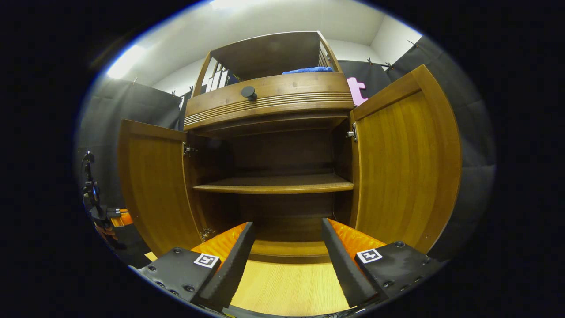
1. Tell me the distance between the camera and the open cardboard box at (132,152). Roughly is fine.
Not in view.
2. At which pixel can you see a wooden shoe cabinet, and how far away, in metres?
(269,99), 0.38 meters
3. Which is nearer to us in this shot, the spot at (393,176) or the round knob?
The spot at (393,176).
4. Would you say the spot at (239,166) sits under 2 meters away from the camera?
Yes.
